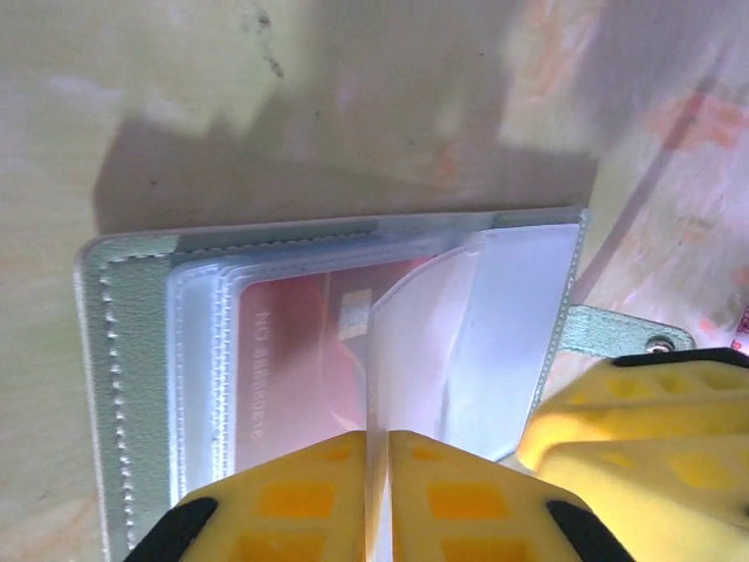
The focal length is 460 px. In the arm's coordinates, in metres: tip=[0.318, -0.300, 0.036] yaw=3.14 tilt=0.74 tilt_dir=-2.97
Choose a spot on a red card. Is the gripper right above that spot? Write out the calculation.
Red card: pixel (299, 351)
Going straight down, the gripper lands at: (341, 395)
Error right in the image ~ -0.010 m
Error up in the image ~ 0.015 m
Image right, in the arm's axes = (cos(yaw), sin(yaw)) = (cos(3.14), sin(3.14)) = (-1.000, 0.002)
Image up, in the arm's axes = (-sin(yaw), cos(yaw)) = (-0.002, -1.000)
Move = error right * image right + error up * image up = -0.010 * (-1.000, 0.002) + 0.015 * (-0.002, -1.000) = (0.010, -0.015) m
Target = tip + move = (0.318, -0.300) + (0.010, -0.015) = (0.328, -0.315) m
Length of the move = sqrt(0.010**2 + (-0.015)**2) = 0.018 m
Lined up (within 0.02 m)? 0.018 < 0.02, so yes
